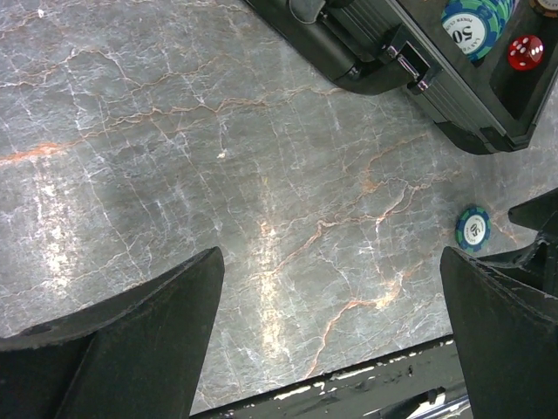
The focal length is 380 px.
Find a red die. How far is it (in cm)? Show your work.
Location: (527, 47)
Endpoints: (525, 35), (525, 70)
Span in the image = 70 - 35 = 35 px
Physical span ≈ 2.4 cm
Distance from the camera = focal length × physical span / span in the image = 380 × 2.4 / 35 = 26.1 cm
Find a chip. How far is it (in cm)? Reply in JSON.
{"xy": [470, 19], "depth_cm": 21.5}
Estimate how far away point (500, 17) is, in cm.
21.5
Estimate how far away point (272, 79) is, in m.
0.235
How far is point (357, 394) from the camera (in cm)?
29.1
